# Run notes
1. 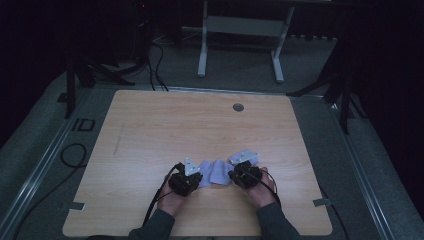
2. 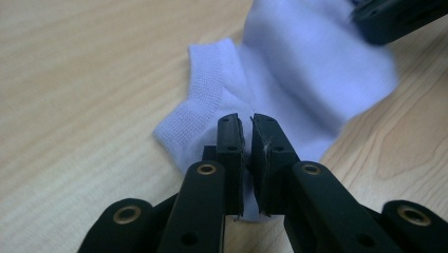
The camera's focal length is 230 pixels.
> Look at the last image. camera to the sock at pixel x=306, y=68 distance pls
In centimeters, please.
12.3 centimeters
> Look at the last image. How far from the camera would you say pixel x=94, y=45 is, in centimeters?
14.7 centimeters
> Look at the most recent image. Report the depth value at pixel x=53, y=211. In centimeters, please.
10.0 centimeters
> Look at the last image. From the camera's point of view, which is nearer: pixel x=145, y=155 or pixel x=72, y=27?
pixel x=145, y=155
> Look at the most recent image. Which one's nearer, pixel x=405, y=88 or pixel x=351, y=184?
pixel x=351, y=184
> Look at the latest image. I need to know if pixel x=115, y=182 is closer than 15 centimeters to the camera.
yes
